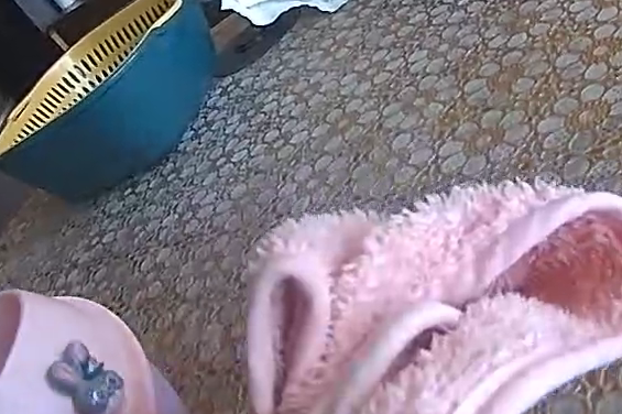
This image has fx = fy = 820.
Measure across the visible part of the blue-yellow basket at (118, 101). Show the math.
Physical size ~ 16.9 cm
Edge pixels: (33, 187), (204, 15)
Size in the image = sqrt((204 - 33)**2 + (187 - 15)**2) = 243 px
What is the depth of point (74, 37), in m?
2.49
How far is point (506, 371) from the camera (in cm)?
10.3
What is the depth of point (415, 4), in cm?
48.8
